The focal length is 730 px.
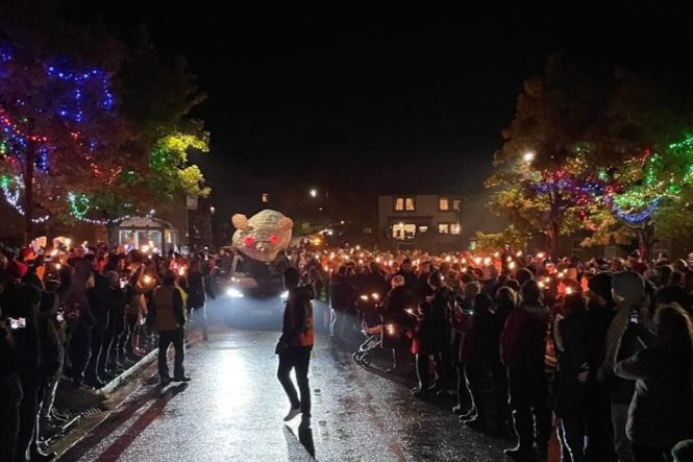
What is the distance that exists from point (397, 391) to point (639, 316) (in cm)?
590

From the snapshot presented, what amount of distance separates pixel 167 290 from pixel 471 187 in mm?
59111

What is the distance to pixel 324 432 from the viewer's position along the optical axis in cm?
852

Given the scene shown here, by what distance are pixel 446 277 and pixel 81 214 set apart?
61.8 ft

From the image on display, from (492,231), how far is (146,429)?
56774 millimetres

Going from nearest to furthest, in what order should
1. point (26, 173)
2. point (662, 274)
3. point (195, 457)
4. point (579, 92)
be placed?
point (195, 457) < point (662, 274) < point (26, 173) < point (579, 92)

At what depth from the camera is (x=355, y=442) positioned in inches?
318

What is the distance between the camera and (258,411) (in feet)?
31.2

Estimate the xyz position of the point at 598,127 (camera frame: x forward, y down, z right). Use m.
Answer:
(26.19, -3.72, 9.08)

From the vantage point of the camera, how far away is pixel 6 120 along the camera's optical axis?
749 inches

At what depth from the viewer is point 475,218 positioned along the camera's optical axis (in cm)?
6619

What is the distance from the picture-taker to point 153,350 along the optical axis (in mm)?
14906

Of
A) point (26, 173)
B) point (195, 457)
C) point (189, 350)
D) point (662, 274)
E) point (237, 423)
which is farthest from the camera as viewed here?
point (26, 173)

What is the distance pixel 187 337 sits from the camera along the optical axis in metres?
17.3

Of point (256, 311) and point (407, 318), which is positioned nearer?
point (407, 318)

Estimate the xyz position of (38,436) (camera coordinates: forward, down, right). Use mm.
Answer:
(7555, 2133, -3205)

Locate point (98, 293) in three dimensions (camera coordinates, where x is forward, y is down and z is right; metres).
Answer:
(10.98, 0.94, -3.74)

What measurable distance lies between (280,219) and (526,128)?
417 inches

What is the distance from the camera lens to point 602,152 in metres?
25.5

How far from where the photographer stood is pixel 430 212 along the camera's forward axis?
223ft

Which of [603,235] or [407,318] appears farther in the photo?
[603,235]

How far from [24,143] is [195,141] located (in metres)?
10.4

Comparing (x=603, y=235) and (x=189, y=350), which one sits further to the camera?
(x=603, y=235)
